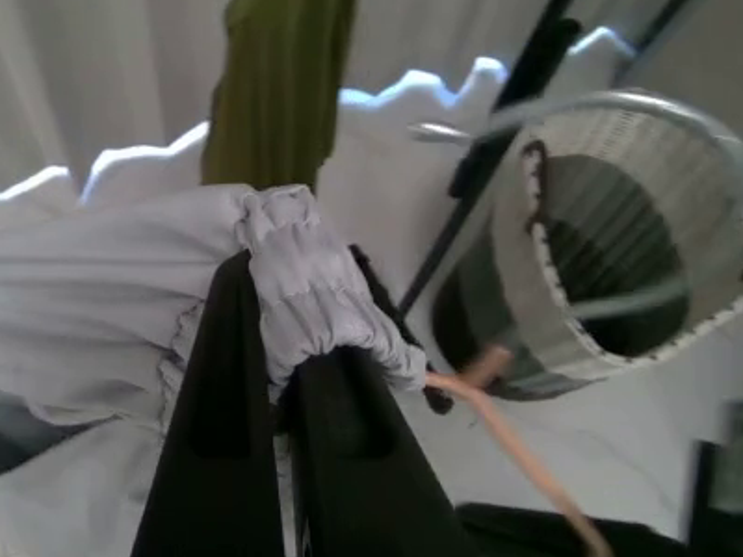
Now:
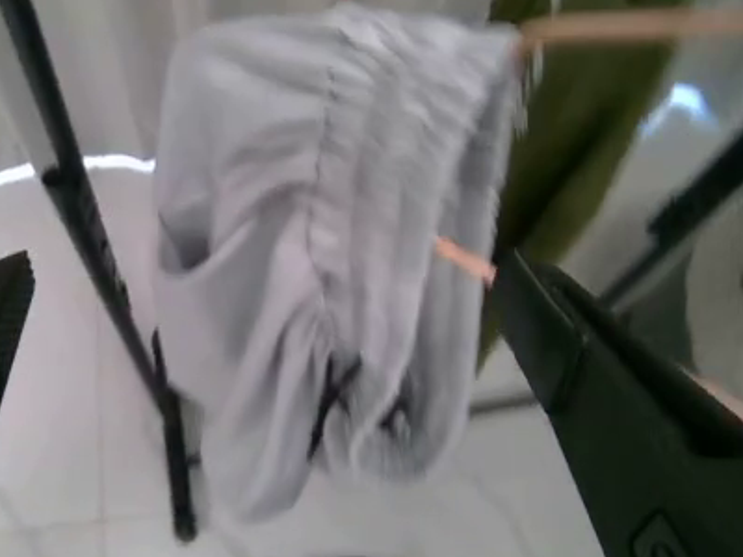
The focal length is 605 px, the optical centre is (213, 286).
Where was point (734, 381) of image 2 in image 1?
[534, 315]
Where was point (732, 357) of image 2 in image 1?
[530, 295]
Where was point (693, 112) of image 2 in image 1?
[497, 76]
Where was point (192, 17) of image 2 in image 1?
[14, 44]
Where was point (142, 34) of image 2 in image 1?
out of view
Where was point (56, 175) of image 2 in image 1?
out of view
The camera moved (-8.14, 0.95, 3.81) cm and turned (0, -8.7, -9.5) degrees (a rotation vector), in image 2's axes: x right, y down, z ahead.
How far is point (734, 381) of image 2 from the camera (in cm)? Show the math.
Same point in image 1: (534, 315)
Lens distortion: too large to triangulate
Estimated depth: about 75.6 cm
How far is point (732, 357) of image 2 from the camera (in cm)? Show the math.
Same point in image 1: (530, 295)
Lens distortion: too large to triangulate
Estimated depth: about 75.9 cm
